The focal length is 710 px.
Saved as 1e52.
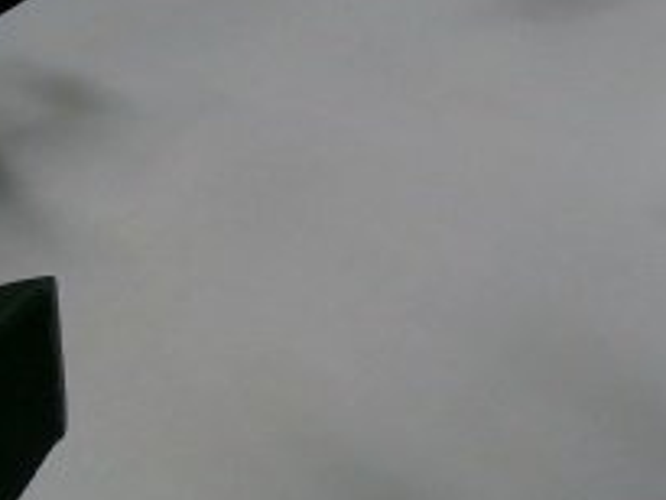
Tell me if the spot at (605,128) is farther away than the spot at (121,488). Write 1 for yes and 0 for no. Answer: 1
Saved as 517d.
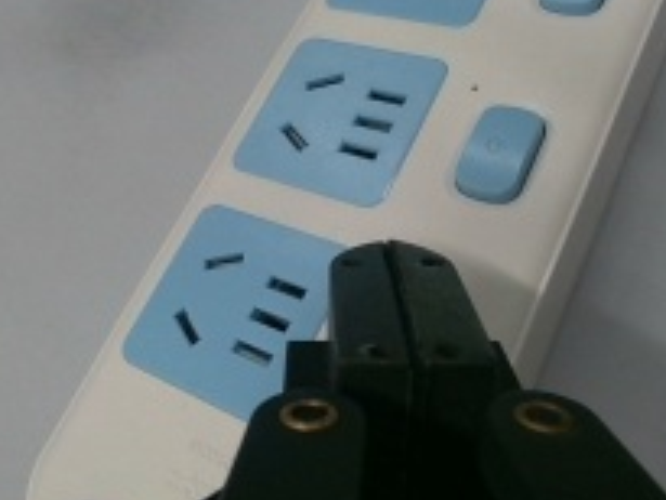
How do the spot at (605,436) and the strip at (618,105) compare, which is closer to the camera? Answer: spot at (605,436)
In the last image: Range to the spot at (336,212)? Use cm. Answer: 12.6
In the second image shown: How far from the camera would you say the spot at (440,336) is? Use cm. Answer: 7.7
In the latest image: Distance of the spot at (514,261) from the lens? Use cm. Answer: 11.3
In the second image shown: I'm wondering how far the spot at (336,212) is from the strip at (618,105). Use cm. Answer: 5.2
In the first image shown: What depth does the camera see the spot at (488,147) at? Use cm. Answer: 27.2
